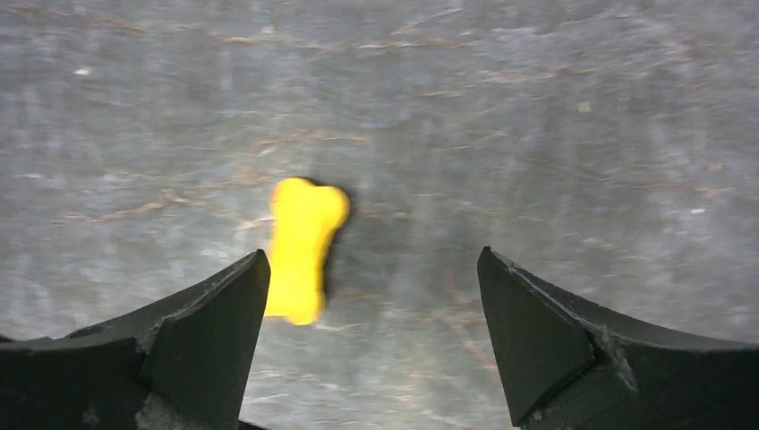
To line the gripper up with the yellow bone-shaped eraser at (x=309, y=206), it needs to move 3.1 cm left.
